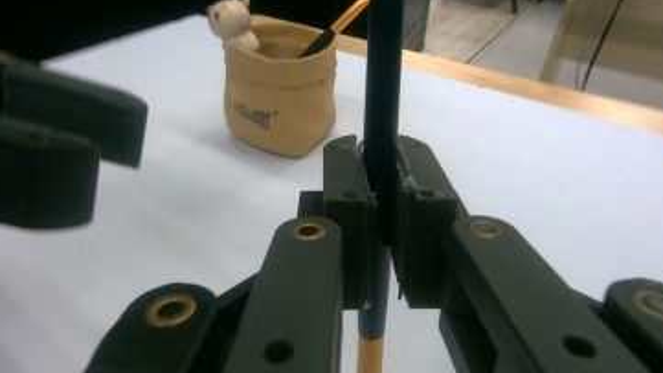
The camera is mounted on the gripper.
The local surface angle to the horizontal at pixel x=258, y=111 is 86 degrees.
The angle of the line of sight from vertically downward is 50 degrees.
